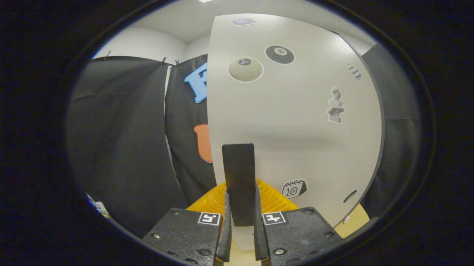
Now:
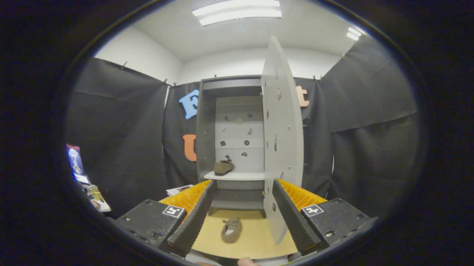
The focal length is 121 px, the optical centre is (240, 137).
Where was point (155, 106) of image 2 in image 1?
[153, 94]
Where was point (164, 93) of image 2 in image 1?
[164, 75]
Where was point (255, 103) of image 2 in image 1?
hidden
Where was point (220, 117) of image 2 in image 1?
hidden
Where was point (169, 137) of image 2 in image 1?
[175, 129]
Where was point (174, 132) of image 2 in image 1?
[182, 124]
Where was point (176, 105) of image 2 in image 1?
[181, 88]
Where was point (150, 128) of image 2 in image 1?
[150, 121]
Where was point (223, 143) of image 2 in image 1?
hidden
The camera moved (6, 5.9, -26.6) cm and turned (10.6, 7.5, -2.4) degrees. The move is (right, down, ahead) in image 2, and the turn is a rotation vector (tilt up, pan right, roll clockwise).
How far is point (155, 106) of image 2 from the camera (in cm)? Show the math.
Match in image 1: (153, 94)
Lens distortion: too large to triangulate
Depth ≈ 105.4 cm
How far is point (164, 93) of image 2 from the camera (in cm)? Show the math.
Match in image 1: (164, 75)
Lens distortion: too large to triangulate
Depth ≈ 117.5 cm
